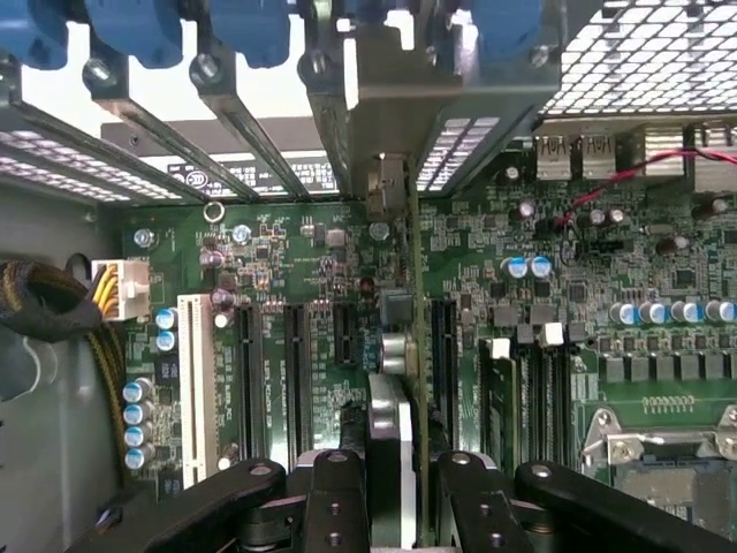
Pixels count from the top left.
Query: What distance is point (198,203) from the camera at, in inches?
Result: About 7.5in.
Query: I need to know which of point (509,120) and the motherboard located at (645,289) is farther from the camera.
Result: The motherboard located at (645,289).
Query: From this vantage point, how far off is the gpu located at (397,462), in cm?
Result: About 11.6cm.
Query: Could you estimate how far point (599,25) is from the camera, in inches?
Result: About 3.8in.
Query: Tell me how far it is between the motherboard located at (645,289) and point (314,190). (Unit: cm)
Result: About 14.5cm.
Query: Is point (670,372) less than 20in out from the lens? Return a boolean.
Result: True
